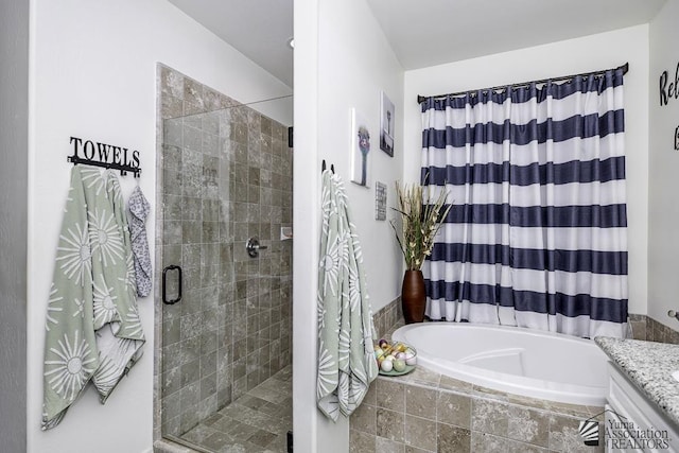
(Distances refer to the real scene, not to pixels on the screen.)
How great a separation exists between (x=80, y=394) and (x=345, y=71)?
184cm

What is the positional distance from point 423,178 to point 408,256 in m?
0.63

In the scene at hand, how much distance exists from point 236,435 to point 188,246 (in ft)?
3.48

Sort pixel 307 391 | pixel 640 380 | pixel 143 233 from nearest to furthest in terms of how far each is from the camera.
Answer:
pixel 640 380 < pixel 307 391 < pixel 143 233

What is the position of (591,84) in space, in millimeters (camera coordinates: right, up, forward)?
(1563, 882, 2102)

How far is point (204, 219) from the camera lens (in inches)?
75.9

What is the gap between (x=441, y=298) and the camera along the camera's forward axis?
99.4 inches

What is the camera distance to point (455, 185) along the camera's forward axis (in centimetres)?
248

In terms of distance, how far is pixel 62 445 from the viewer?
1.38m

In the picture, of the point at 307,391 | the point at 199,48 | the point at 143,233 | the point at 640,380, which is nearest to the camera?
the point at 640,380

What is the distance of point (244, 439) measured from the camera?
1.81 m

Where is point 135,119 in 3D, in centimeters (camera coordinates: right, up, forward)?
(-103, 54, 171)

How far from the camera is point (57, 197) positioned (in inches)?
53.7

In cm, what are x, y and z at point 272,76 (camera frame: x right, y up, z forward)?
(-52, 116, 262)

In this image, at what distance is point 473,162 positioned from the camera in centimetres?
243

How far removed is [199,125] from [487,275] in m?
2.09

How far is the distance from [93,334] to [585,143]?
9.26 ft

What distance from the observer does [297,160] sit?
1.41m

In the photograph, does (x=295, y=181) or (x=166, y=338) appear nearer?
(x=295, y=181)

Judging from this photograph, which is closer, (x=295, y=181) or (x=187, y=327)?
(x=295, y=181)

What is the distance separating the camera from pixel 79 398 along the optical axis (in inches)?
56.9

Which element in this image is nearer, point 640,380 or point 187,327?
point 640,380

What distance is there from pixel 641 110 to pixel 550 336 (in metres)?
1.49
